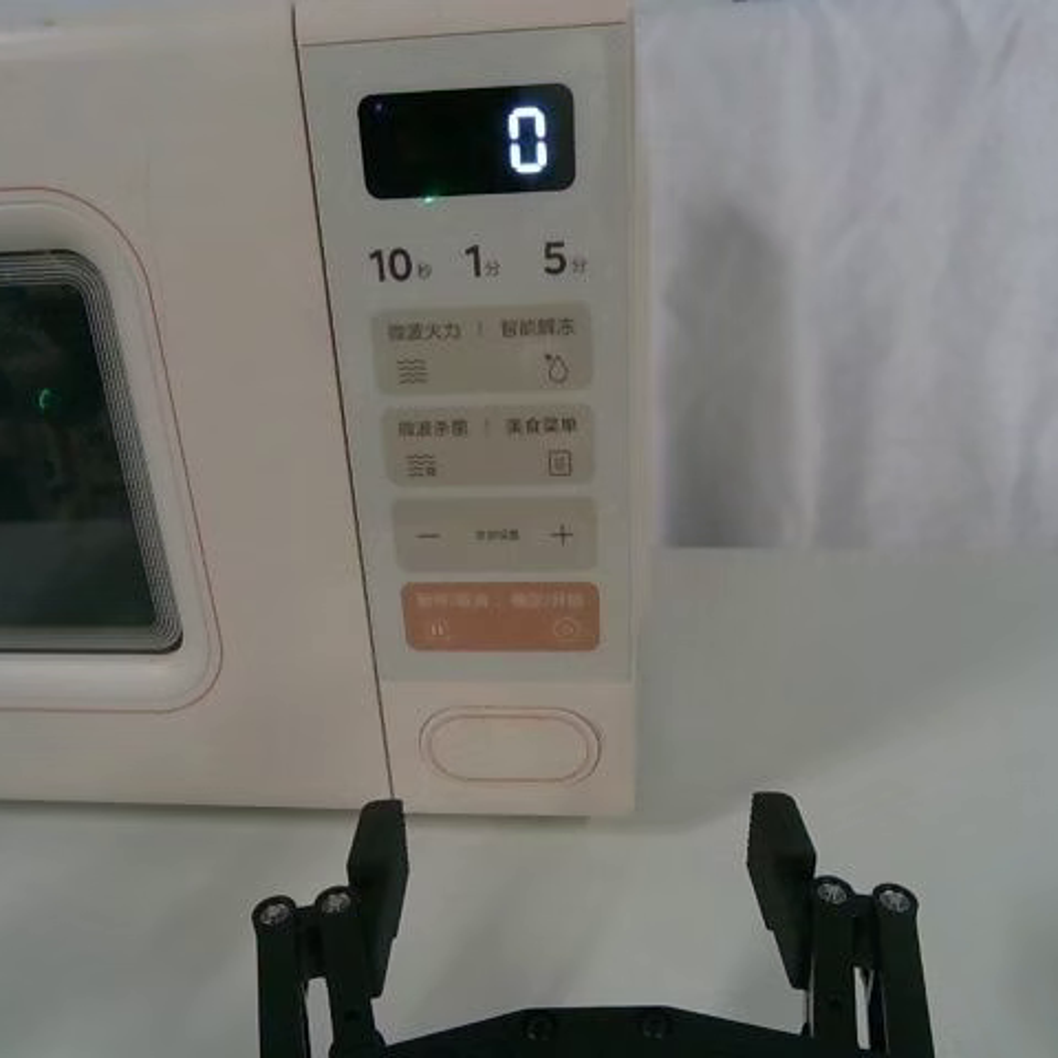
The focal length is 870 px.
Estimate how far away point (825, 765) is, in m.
0.327
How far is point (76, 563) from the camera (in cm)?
27.3
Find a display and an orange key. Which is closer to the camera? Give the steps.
Display: at (468, 139), depth: about 21.0 cm
Orange key: at (503, 616), depth: about 25.9 cm
Comparison: 21.0 < 25.9
Closer to the camera: display
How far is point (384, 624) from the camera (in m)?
0.264
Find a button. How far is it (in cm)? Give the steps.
Position in the image: (508, 743)
Opposite edges: (419, 744), (600, 749)
Apparent size = sqrt((600 - 419)^2 + (749 - 744)^2) = 181 px
Real size: about 5.8 cm
Distance = focal length * real size / apparent size = 870 * 5.8 / 181 = 27.9 cm
